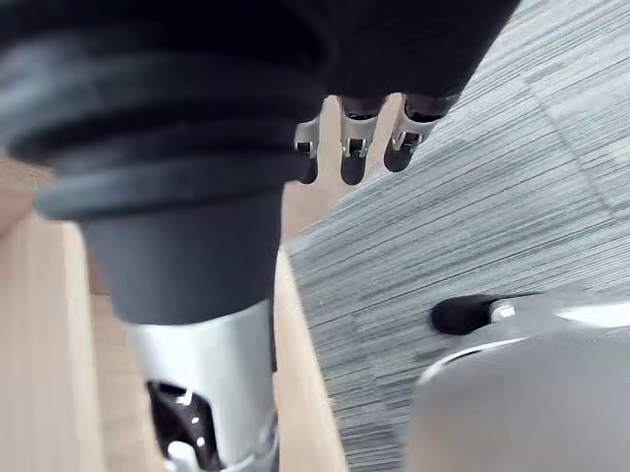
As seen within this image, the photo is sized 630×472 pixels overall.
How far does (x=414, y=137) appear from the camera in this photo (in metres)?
0.14

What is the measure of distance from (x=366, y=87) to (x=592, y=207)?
612 millimetres

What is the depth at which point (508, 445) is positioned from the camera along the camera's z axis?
125mm

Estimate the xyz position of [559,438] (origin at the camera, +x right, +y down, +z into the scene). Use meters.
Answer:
(0.102, 0.077, 0.117)

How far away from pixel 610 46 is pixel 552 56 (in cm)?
9.1

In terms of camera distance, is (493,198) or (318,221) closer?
(493,198)

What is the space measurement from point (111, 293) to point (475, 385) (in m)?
0.18

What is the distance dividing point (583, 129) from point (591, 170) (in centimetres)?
7.9

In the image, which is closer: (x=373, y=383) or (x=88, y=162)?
(x=88, y=162)

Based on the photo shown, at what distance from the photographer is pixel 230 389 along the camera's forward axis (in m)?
0.07

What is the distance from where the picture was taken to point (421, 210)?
2.025 ft

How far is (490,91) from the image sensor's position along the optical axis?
59.9 cm

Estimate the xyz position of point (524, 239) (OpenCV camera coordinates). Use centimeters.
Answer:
(38.4, -1.5, 52.3)

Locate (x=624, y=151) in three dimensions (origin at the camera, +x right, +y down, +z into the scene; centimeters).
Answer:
(52.7, -16.0, 47.8)

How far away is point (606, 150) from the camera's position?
49.0cm

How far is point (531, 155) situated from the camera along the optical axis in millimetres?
543

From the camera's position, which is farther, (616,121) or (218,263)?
(616,121)

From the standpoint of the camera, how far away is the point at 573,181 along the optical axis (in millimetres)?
505

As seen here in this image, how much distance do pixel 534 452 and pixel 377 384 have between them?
51.5 centimetres

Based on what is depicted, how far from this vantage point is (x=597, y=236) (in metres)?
0.48

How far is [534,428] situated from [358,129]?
0.514 feet
